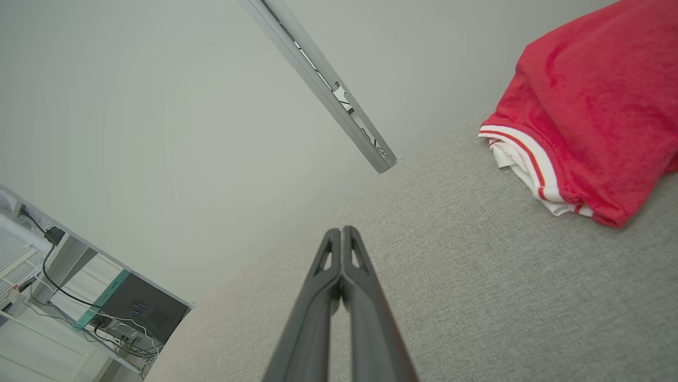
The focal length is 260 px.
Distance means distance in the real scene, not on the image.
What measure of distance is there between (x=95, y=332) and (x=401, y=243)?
198.7 cm

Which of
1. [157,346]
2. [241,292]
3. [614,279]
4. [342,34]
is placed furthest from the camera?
[157,346]

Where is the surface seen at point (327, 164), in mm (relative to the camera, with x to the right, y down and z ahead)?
(-33, -137, 735)

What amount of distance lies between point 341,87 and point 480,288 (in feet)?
1.910

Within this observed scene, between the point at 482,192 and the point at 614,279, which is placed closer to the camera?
the point at 614,279

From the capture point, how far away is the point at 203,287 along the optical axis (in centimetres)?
104.0

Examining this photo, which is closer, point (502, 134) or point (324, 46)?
point (502, 134)

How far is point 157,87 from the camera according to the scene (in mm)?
636

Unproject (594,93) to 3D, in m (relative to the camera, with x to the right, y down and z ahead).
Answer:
(0.185, -0.086, 0.181)

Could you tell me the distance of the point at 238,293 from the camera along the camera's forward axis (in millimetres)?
482

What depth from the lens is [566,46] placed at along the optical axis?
0.709 feet

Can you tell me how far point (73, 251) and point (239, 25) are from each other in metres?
1.173

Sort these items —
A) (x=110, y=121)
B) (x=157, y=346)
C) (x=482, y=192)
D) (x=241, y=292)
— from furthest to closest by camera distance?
(x=157, y=346)
(x=110, y=121)
(x=241, y=292)
(x=482, y=192)

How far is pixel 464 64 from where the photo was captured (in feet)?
1.943

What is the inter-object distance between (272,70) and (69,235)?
1009 mm

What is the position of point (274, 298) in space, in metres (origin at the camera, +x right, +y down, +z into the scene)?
(-0.091, 0.121, 0.366)

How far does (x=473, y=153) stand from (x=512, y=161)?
0.069 m

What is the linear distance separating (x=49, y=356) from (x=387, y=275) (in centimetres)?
279.7

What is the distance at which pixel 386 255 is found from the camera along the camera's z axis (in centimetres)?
27.1

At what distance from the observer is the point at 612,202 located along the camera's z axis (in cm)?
15.2

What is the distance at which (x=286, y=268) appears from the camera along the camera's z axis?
414 millimetres

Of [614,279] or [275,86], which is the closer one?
[614,279]

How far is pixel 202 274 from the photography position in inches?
39.31
